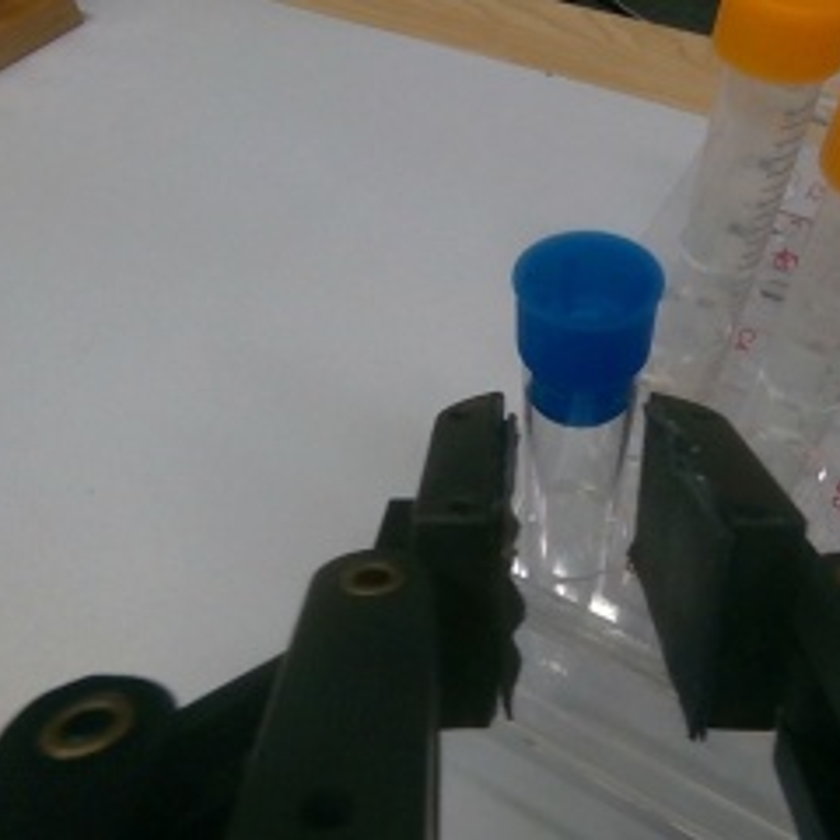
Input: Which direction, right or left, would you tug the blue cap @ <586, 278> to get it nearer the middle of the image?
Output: Left.
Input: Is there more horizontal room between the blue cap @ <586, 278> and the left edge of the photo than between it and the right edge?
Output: Yes.
